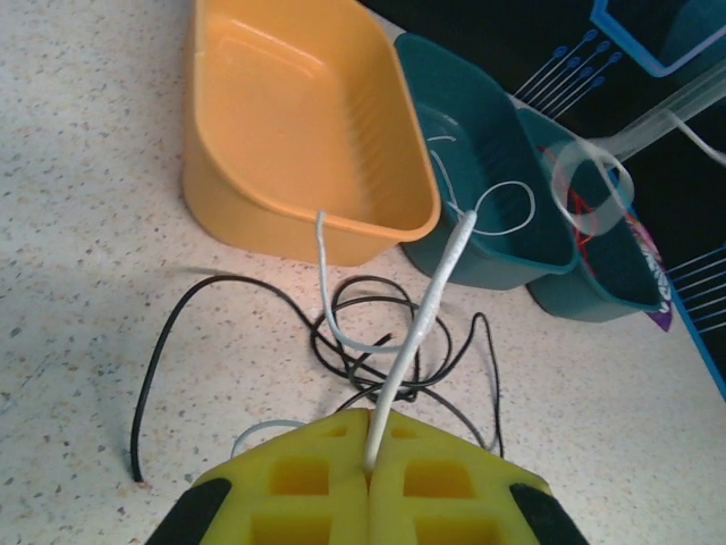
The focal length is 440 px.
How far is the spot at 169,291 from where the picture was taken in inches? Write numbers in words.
Nine inches
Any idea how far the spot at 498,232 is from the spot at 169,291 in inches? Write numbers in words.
Thirteen inches
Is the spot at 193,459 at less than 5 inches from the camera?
No
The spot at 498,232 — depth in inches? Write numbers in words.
Seventeen inches
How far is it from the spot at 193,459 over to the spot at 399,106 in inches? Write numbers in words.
Eleven inches
